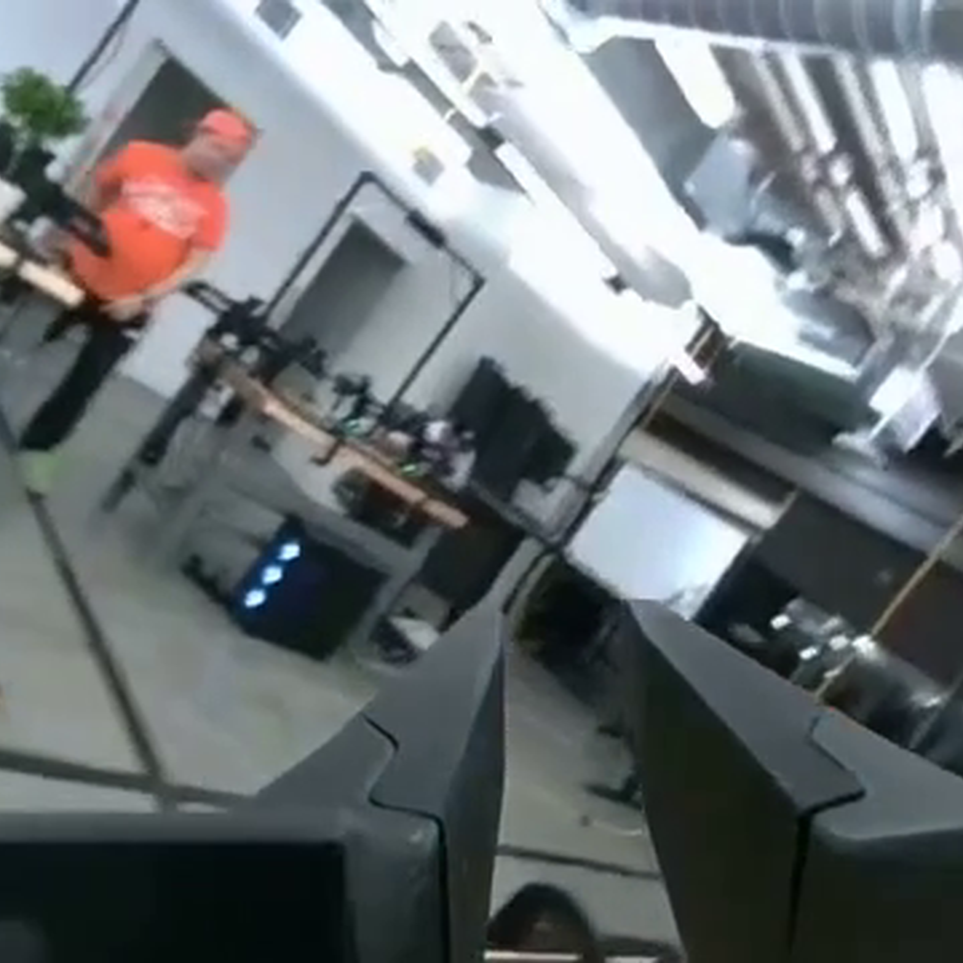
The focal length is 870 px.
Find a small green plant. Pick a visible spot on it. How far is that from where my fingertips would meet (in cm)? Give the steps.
Where the fingertips would meet: at (560, 642), depth ≈ 11.0 cm
Small green plant: at (38, 105), depth ≈ 250.3 cm
Forward = object depth - fingertip depth = 250.3 - 11.0 = 239.3 cm
Right of the fingertips ≈ -129.5 cm
Down from the fingertips ≈ -114.1 cm
Straight-line distance = √(forward² + right² + down²) = √(239.3² + (-129.5)² + (-114.1)²) = 295.0 cm
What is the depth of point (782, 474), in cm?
502.1
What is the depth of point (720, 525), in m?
4.73
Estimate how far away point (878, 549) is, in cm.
471.7
